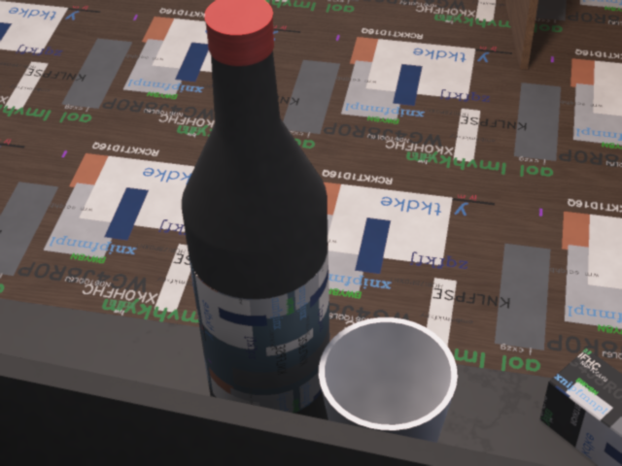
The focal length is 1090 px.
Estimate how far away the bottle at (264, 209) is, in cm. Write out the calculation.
Actual size ≈ 7.4 cm
Opposite edges: (182, 211), (327, 209)
Size in pixels = √((327 - 182)² + (211 - 209)²) = 145 px
Distance from the camera = focal length × actual size / size in pixels = 1090 × 7.4 / 145 = 55.6 cm
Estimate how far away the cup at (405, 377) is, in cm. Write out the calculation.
Actual size ≈ 7.4 cm
Opposite edges: (321, 360), (454, 388)
Size in pixels = √((454 - 321)² + (388 - 360)²) = 136 px
Distance from the camera = focal length × actual size / size in pixels = 1090 × 7.4 / 136 = 59.3 cm
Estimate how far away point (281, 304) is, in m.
0.570
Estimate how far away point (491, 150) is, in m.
1.824
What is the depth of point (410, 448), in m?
0.535
